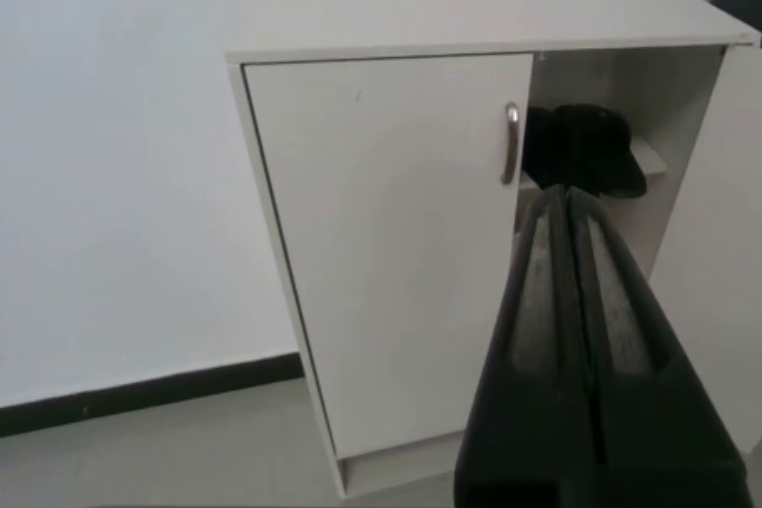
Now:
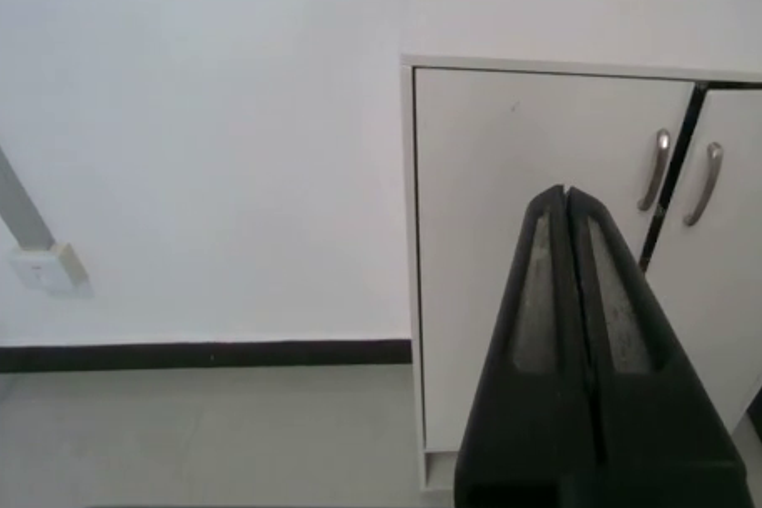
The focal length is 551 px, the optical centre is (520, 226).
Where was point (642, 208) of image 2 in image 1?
[505, 181]
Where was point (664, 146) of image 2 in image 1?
[514, 118]
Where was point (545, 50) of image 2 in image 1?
[381, 36]
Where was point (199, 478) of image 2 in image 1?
out of view
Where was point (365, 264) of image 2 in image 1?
[244, 282]
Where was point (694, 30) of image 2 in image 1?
[531, 5]
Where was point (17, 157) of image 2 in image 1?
out of view
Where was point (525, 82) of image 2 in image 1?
[365, 69]
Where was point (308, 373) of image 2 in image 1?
[200, 407]
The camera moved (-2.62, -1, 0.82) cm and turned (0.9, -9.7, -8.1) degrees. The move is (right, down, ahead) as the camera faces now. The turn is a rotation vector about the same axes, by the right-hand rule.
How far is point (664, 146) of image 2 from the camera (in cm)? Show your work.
Same point in image 1: (514, 118)
Lens distortion: small
With the camera's turn undone = (514, 118) rotated by (-0.9, 9.7, 8.1) degrees = (623, 132)
Parallax in x = 623 - 664 = -41 px
Pixels from centre = 623 - 520 = 103 px
Depth = (focal length * move right - pixels from centre * move ahead) / parallax = (551 * (-2.62) - 103 * 0.82) / (-41) = (-1443.62 - 84.46) / (-41) = -1528.08 / (-41) = 37.3 cm
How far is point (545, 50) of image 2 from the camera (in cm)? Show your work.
Same point in image 1: (381, 36)
Lens distortion: small
With the camera's turn undone = (381, 36) rotated by (-0.9, 9.7, 8.1) degrees = (504, 39)
Parallax in x = 504 - 545 = -41 px
Pixels from centre = 504 - 520 = -16 px
Depth = (focal length * move right - pixels from centre * move ahead) / parallax = (551 * (-2.62) - (-16) * 0.82) / (-41) = (-1443.62 - (-13.12)) / (-41) = -1430.5 / (-41) = 34.9 cm
